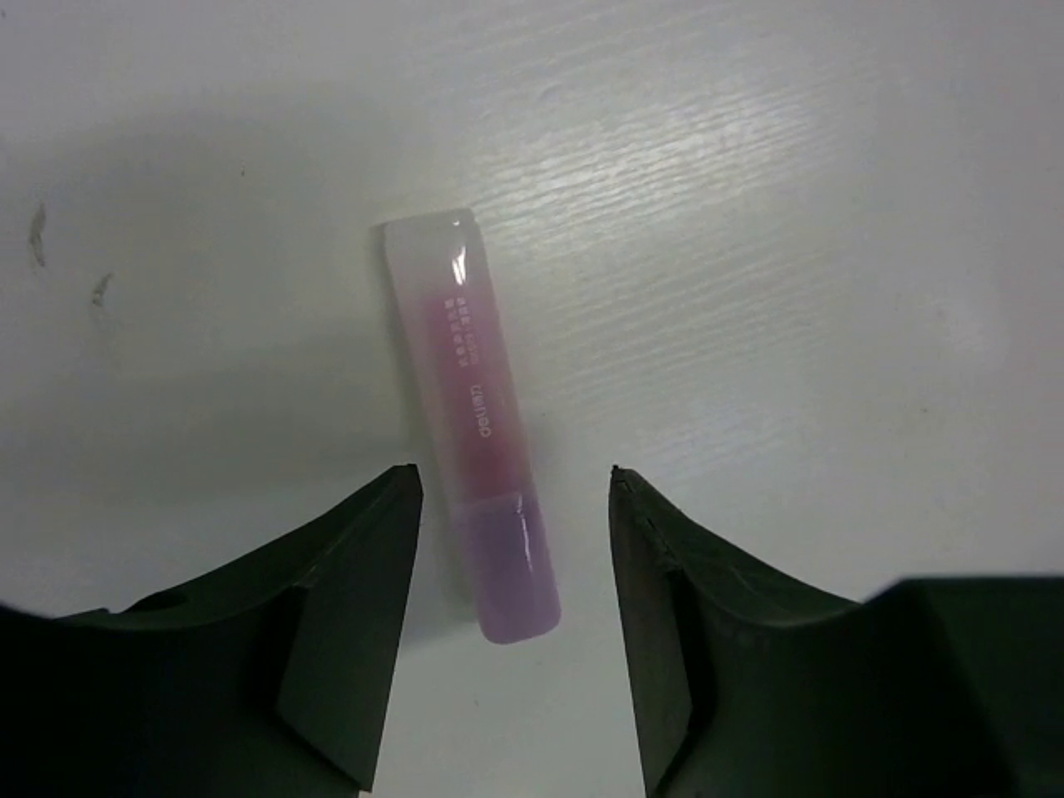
[INFO] real length of the purple-pink marker: 11.4 cm
[INFO] width of the purple-pink marker in scene: 2.3 cm
